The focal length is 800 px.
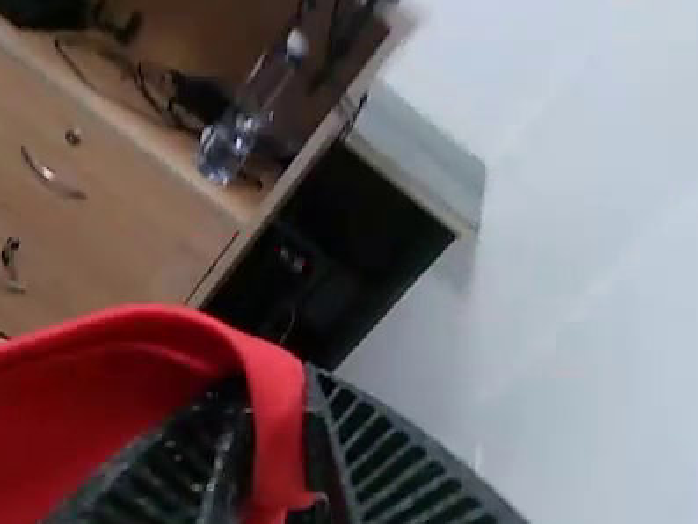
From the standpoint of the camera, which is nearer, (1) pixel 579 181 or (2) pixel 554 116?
(1) pixel 579 181

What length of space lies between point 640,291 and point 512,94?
0.624 meters

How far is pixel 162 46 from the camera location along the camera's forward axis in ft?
3.860

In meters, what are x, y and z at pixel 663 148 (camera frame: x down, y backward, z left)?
(-0.201, -1.425, -0.558)

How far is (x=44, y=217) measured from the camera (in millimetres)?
1037

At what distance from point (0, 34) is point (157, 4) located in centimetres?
26.1

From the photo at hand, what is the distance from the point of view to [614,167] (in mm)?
1497

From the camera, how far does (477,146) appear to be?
1738mm

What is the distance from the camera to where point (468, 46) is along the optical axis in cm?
168.4

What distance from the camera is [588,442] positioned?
3.644 ft

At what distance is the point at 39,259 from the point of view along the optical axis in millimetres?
1056

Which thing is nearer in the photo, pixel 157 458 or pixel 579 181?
pixel 157 458

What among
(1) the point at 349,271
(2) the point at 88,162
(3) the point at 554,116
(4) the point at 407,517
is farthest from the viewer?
(3) the point at 554,116

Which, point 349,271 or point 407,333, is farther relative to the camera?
point 407,333

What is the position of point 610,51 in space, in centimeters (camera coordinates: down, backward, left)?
(-45.6, -175.0, -56.8)

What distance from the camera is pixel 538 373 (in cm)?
130.7

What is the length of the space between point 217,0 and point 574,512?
860 mm

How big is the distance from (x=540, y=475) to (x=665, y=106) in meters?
0.760

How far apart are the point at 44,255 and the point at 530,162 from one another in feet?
3.432

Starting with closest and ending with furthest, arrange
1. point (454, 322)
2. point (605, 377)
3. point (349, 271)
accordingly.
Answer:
point (605, 377) < point (349, 271) < point (454, 322)

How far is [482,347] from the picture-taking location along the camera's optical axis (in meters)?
1.467

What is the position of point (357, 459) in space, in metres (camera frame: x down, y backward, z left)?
(0.027, -0.108, -0.001)

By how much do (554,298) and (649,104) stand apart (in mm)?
448
